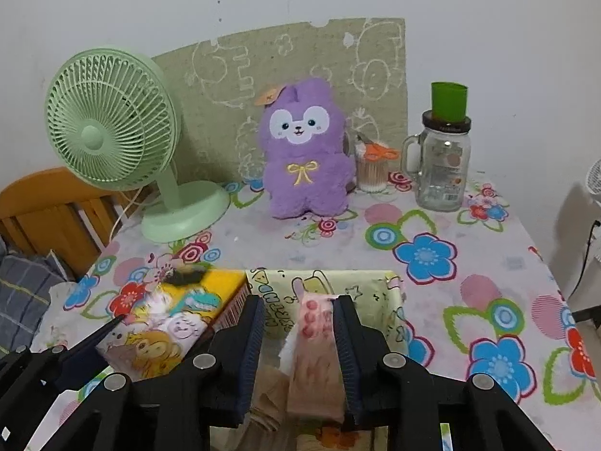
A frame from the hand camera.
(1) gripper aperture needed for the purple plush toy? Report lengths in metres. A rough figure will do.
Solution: 0.12 m
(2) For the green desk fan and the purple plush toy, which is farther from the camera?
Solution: the purple plush toy
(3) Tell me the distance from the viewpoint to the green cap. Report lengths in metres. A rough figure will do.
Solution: 0.33 m
